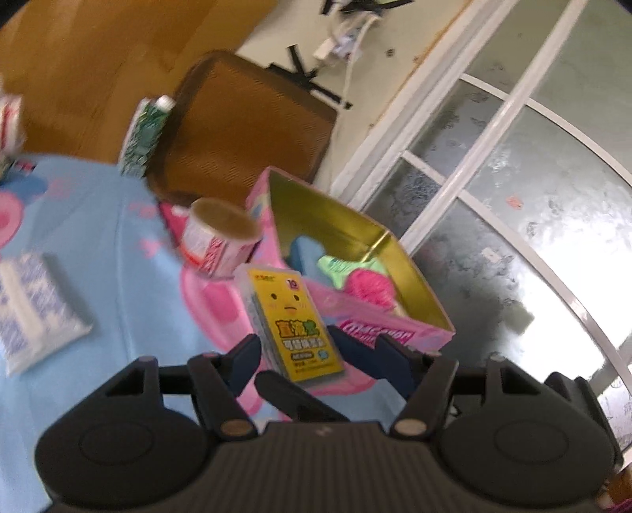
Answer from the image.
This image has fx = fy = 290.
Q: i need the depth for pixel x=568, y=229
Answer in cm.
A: 40.1
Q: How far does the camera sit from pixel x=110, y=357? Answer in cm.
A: 16.3
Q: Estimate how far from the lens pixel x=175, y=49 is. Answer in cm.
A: 31.7
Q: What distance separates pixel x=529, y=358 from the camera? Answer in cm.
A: 44.2
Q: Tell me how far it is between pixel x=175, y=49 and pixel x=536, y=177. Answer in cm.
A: 67.6
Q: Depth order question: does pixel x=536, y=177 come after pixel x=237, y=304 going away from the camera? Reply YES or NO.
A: YES
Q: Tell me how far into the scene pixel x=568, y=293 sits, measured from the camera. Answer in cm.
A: 39.6
